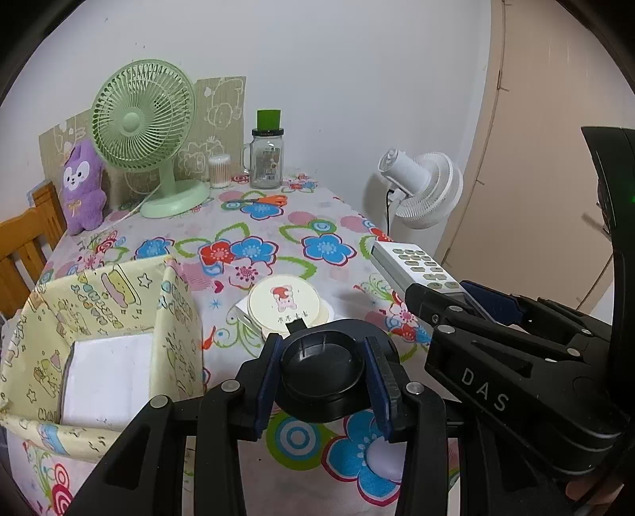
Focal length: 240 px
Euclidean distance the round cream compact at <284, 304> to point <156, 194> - 0.454 m
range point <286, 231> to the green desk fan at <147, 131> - 0.304 m
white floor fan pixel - <421, 187>
